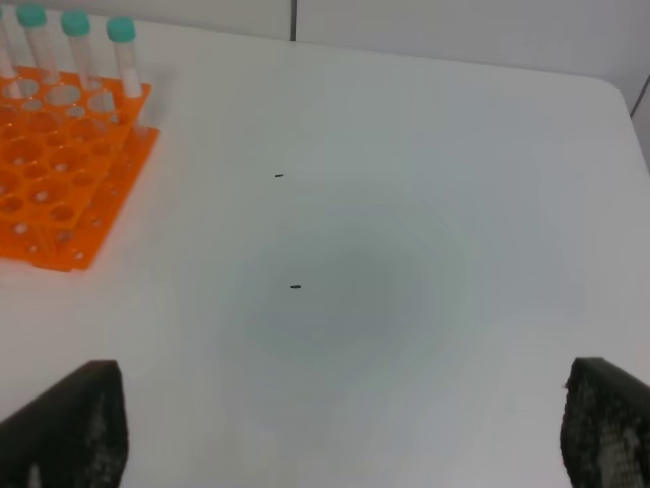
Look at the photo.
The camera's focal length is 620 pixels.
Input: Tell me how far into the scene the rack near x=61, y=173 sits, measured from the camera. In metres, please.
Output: Around 0.453m.
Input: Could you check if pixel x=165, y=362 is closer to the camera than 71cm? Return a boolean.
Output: true
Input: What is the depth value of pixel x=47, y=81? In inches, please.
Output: Somewhere near 19.6in.
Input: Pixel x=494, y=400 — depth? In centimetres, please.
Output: That's 41.9cm.
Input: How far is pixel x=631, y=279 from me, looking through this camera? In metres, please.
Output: Roughly 0.497m.
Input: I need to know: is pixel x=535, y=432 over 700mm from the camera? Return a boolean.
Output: false
